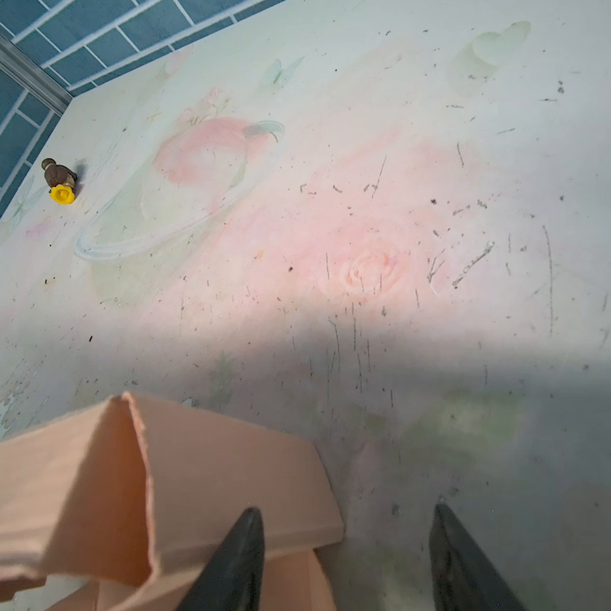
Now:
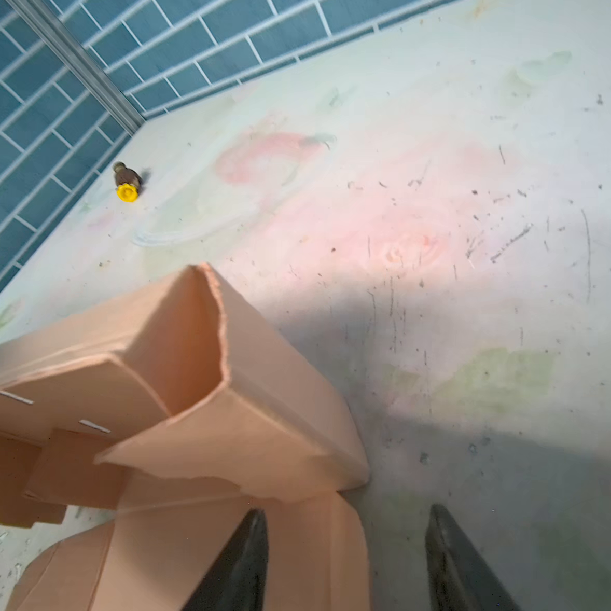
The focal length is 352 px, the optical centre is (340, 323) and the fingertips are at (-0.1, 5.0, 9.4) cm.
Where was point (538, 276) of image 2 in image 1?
[500, 305]
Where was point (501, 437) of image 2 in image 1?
[468, 487]
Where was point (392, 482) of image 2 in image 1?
[367, 536]
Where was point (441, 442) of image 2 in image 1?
[411, 492]
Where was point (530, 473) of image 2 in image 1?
[497, 526]
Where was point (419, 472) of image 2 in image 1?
[392, 525]
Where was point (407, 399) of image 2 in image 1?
[376, 445]
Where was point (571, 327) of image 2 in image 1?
[534, 365]
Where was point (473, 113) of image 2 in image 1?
[429, 100]
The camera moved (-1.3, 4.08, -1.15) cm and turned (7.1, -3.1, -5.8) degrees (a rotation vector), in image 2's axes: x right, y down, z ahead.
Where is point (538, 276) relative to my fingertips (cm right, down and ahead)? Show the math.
In image 1: (500, 305)
Lens distortion: small
Without the rotation = (500, 305) rotated by (-7.1, 3.1, 5.8) degrees = (523, 367)
Parallax in y = 367 − 276 = 91 px
Pixels from centre = 367 − 323 = 44 px
Depth = (focal length × move down − pixels from centre × move ahead) ÷ parallax = (352 × 4.08 − 44 × (-1.15)) ÷ 91 = (1436.16 − (-50.6)) ÷ 91 = 1486.76 ÷ 91 = 16.3 cm
Right of the camera = (x − centre x) × depth ÷ focal length = (538 − 340) × 16.3 ÷ 352 = 9.2 cm
Down from the camera = (y − centre y) × depth ÷ focal length = (276 − 323) × 16.3 ÷ 352 = -2.2 cm
Offset = (right, down, depth) − fingertips = (9.2, -2.2, 16.3) − (-0.1, 5.0, 9.4) = (9.3, -7.2, 6.9) cm
If I closed now, would that point be between the fingertips? no
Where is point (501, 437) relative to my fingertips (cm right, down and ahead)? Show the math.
In image 1: (468, 487)
Lens distortion: small
Without the rotation = (468, 487) rotated by (-7.1, 3.1, 5.8) degrees = (479, 563)
Parallax in y = 563 − 437 = 126 px
Pixels from centre = 563 − 323 = 240 px
Depth = (focal length × move down − pixels from centre × move ahead) ÷ parallax = (352 × 4.08 − 240 × (-1.15)) ÷ 126 = (1436.16 − (-276)) ÷ 126 = 1712.16 ÷ 126 = 13.6 cm
Right of the camera ≈ 6.3 cm
Down from the camera ≈ 4.1 cm
Offset = (right, down, depth) − fingertips = (6.3, 4.1, 13.6) − (-0.1, 5.0, 9.4) = (6.4, -0.9, 4.2) cm
If I closed now, would that point be between the fingertips? no
